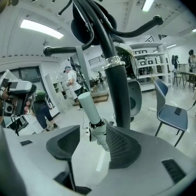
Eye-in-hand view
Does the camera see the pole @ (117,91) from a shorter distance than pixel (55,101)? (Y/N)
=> Y
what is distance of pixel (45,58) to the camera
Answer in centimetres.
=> About 184.6 cm
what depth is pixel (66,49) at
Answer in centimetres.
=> About 9.0 cm
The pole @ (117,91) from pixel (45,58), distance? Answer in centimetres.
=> About 366.8 cm
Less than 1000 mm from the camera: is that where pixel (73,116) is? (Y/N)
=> N
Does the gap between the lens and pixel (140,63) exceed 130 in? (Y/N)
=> N
